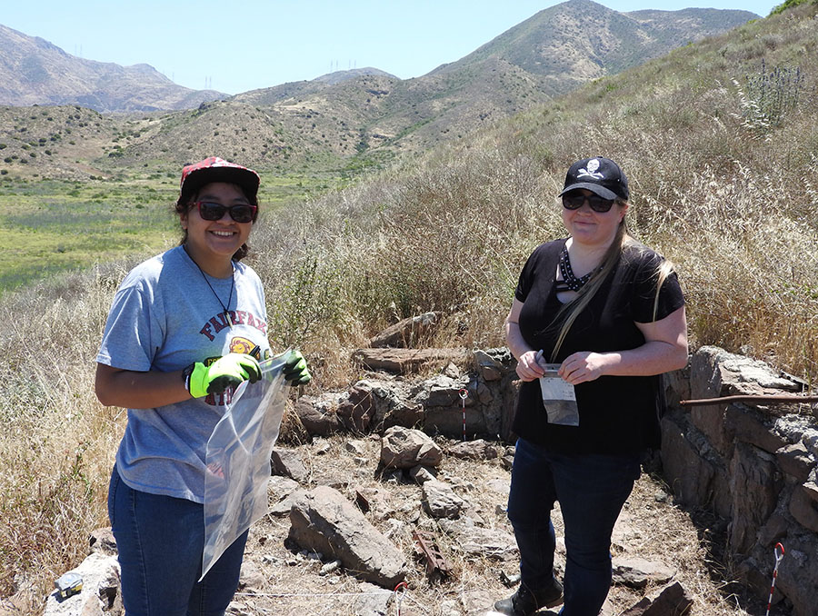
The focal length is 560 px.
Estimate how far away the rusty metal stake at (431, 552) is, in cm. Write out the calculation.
Endpoints: (416, 529), (443, 580)
Actual size ≈ 32.7 cm
Size in pixels = √((443 − 416)² + (580 − 529)²) = 58 px
Distance from the camera = focal length × actual size / size in pixels = 560 × 32.7 / 58 = 315.7 cm
